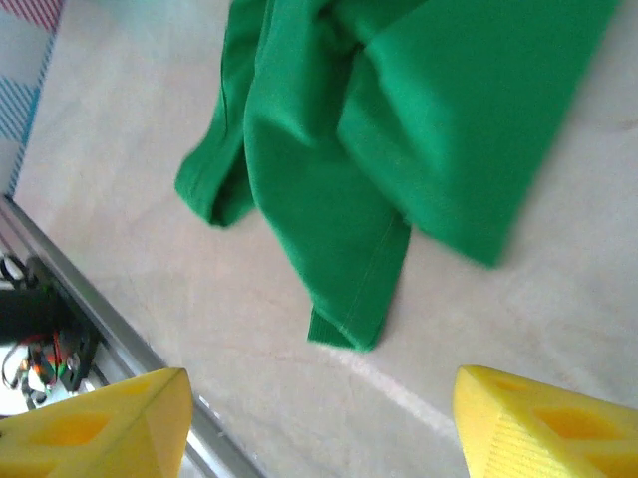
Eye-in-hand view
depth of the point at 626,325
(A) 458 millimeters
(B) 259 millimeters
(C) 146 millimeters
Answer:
(C)
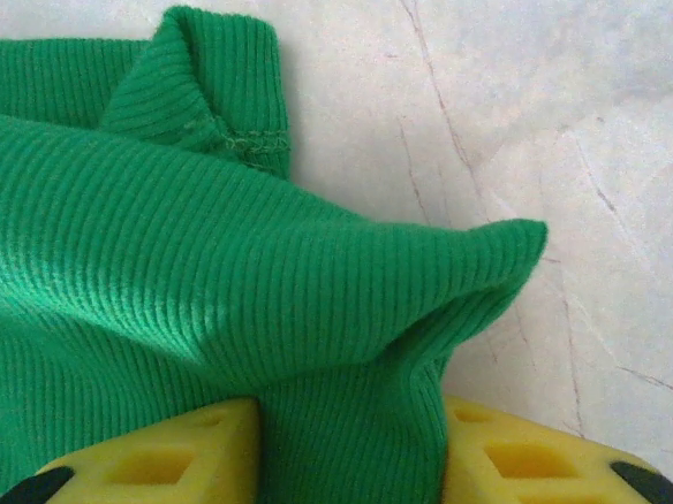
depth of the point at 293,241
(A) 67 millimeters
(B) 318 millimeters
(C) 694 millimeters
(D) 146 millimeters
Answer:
(A)
